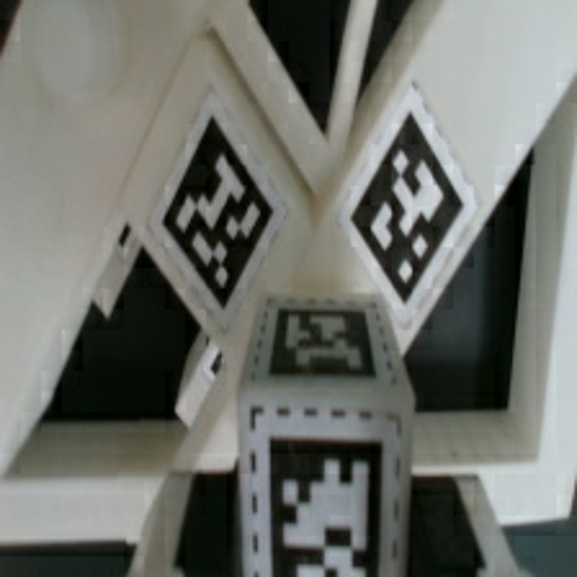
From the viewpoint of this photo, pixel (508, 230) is 20.4 cm away.
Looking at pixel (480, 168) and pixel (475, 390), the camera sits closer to pixel (480, 168).
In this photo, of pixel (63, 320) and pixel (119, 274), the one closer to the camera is pixel (63, 320).
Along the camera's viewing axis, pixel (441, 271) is 10.6 cm out.
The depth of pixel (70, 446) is 21.4 cm.
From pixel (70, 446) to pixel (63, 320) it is 12.7 cm.
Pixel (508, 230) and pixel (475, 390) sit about 5.1 cm from each other.
